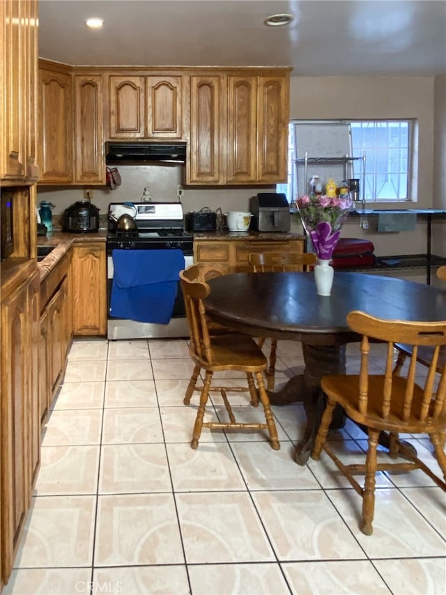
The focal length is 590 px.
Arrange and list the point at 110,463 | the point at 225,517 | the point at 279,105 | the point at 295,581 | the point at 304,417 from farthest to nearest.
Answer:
1. the point at 279,105
2. the point at 304,417
3. the point at 110,463
4. the point at 225,517
5. the point at 295,581

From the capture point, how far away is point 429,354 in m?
2.99

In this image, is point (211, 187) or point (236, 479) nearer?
point (236, 479)

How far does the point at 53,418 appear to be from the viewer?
3148 millimetres

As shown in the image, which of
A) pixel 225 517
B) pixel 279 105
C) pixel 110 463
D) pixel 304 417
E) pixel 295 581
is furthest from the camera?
pixel 279 105

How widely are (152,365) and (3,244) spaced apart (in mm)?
2144

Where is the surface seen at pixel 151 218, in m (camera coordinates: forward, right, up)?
(5.05, -0.61, 0.68)

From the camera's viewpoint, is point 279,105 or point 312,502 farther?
point 279,105

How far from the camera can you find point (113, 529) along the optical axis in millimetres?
2129

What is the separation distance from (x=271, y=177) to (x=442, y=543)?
3.50 metres

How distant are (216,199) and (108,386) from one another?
2302 millimetres

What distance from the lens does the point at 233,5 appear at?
324cm

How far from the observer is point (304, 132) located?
5352 millimetres

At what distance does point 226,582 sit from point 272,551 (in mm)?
231

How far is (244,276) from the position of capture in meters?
3.36

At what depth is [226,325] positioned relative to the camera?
2.53m

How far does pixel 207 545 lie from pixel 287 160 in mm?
3597

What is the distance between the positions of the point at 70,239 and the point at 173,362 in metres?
1.21

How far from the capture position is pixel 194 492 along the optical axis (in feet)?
7.88

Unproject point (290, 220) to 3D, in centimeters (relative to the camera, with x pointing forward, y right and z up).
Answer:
(530, 61, 69)

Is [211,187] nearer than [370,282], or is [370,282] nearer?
[370,282]

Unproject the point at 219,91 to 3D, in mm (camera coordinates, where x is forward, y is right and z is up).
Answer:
(4812, -26, 1689)

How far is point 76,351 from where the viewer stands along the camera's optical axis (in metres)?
4.46
